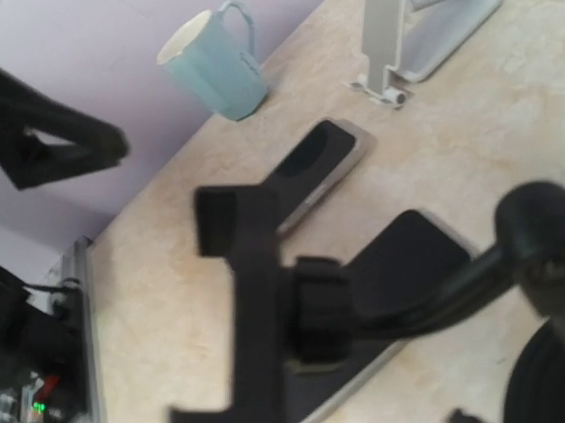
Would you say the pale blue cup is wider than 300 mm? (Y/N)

N

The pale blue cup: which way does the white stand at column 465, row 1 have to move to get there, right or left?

left

